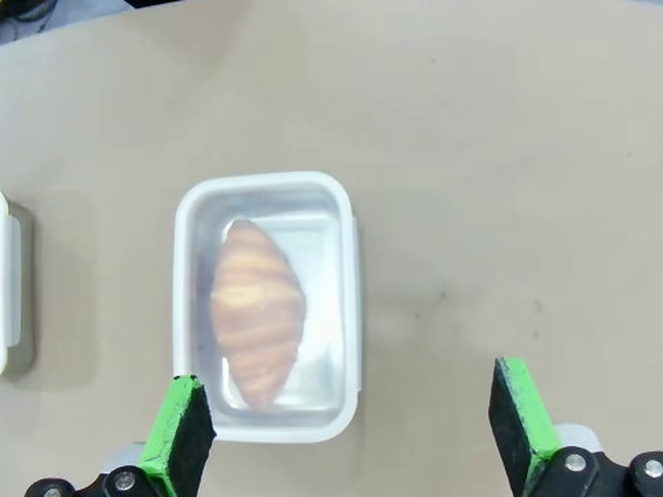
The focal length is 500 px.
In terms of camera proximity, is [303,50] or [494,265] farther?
[303,50]

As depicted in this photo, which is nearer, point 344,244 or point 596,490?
point 596,490

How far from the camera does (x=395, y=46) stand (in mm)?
427

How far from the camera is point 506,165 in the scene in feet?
1.298

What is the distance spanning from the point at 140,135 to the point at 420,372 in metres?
0.330

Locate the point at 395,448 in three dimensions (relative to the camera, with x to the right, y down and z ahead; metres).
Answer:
(0.050, 0.156, 0.372)

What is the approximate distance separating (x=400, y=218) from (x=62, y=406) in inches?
14.11

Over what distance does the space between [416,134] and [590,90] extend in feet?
0.553

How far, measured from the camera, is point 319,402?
0.384 meters

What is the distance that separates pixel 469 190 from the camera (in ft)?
1.302

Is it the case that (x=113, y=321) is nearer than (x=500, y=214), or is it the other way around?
(x=500, y=214)

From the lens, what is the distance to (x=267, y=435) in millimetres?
345

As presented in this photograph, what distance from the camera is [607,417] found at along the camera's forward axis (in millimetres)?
351

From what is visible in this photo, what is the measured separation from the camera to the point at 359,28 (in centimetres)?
43.4

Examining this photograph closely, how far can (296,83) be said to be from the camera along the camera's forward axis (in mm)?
434

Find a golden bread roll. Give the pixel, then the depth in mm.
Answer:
(256, 310), 358 mm

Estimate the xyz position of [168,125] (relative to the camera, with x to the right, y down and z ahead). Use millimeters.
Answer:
(-153, -115, 446)

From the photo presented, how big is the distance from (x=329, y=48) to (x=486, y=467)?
383 millimetres
